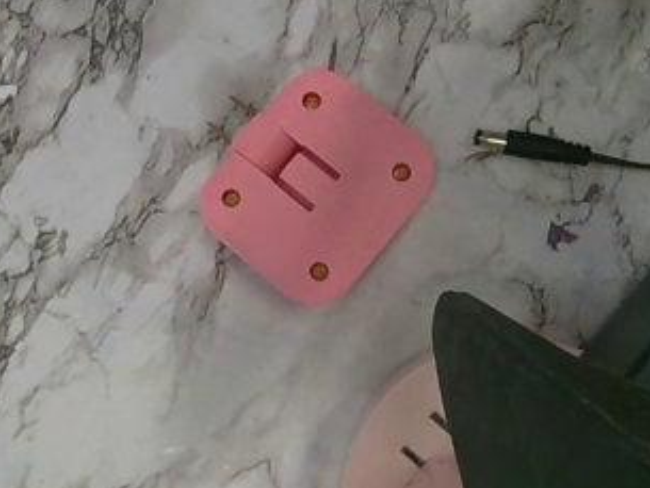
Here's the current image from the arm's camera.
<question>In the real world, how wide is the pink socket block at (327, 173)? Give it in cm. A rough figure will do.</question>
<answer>6</answer>
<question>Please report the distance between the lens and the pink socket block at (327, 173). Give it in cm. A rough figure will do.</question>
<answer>26</answer>
